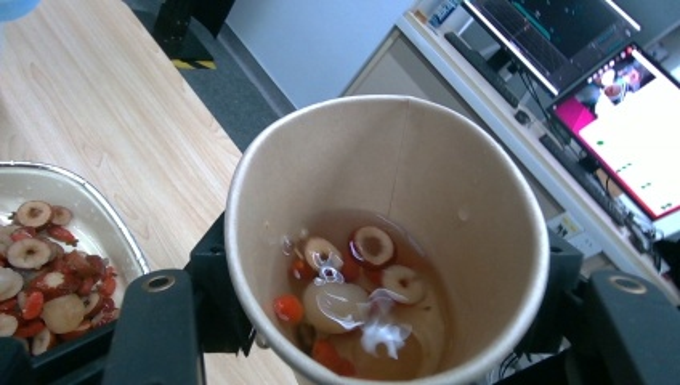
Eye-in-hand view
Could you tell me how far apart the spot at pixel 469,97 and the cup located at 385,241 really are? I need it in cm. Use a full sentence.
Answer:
distance from the spot at pixel 469,97 to the cup located at 385,241 is roughly 127.7cm
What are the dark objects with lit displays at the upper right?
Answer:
Computer monitors
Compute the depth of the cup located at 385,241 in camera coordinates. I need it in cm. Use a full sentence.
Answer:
Seen from the camera, the cup located at 385,241 lies at a depth of 12.4cm.
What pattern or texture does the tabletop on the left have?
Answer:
It has a light wood-grain pattern.
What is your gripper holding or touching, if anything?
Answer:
A tan paper cup
